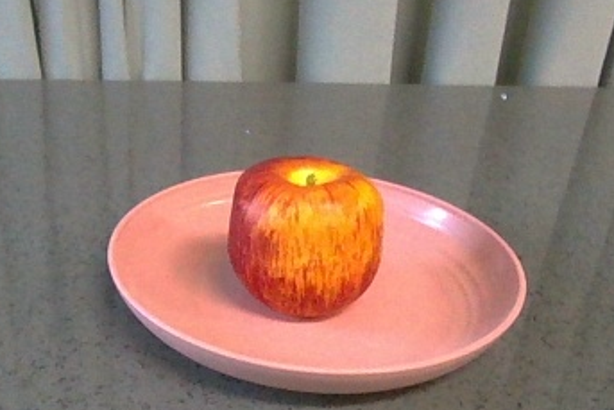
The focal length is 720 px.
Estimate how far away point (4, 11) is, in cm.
67.0
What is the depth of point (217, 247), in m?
0.387
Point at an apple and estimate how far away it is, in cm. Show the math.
Location: (308, 239)
Opposite edges: (298, 317), (312, 158)
Apparent size = √((312 - 298)² + (317 - 158)²) = 160 px
Real size ≈ 7.2 cm
Distance from the camera = focal length · real size / apparent size = 720 · 7.2 / 160 = 32.4 cm
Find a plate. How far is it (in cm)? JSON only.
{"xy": [439, 324], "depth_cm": 32.9}
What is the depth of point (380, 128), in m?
0.603
